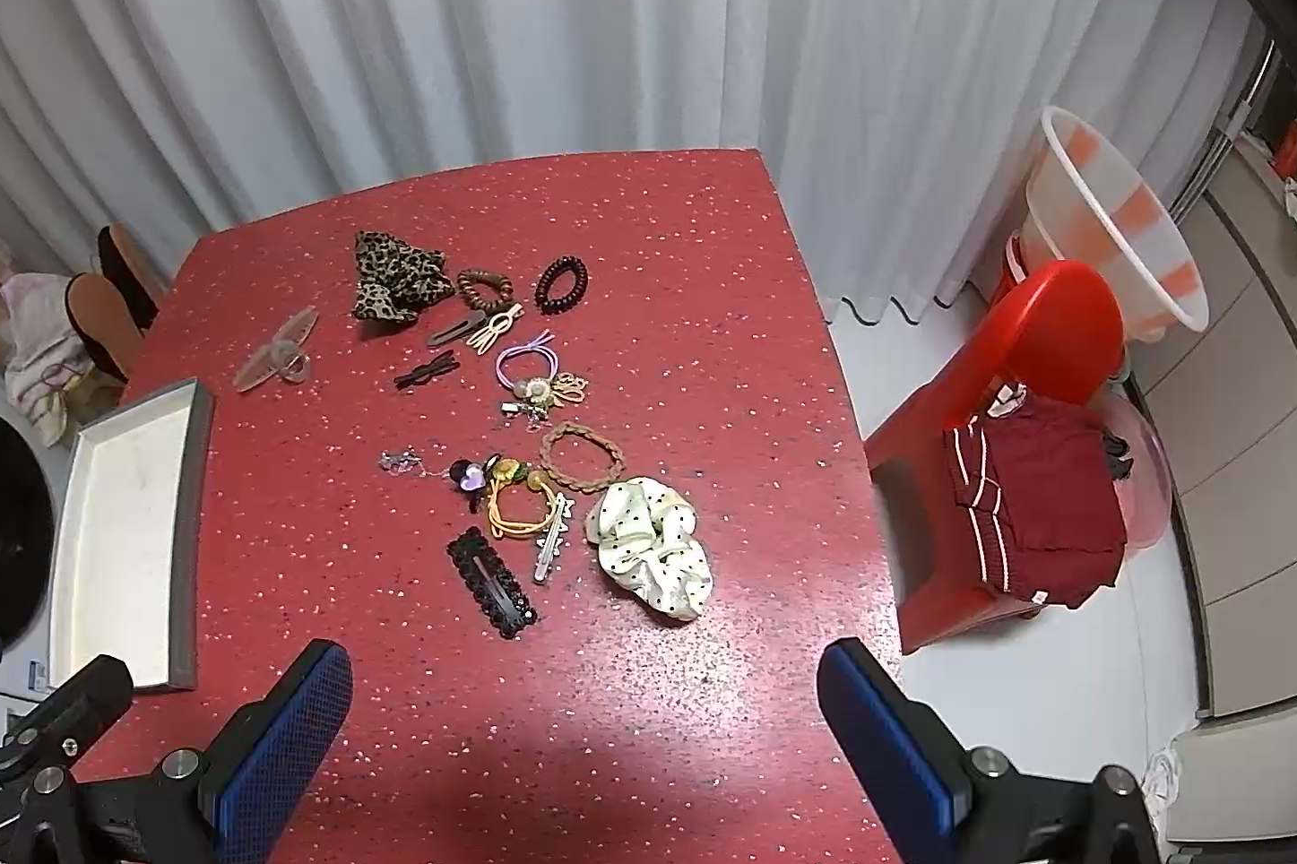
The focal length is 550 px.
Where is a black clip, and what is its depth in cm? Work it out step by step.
Position in the image: (445, 359)
Endpoints: (396, 386), (455, 357)
Size in pixels = sqrt((455 - 396)^2 + (386 - 357)^2) = 66 px
Actual size: about 5.4 cm
Distance = focal length * actual size / size in pixels = 550 * 5.4 / 66 = 45.0 cm
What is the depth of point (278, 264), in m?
0.53
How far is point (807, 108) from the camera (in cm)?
61.2
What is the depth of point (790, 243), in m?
0.47
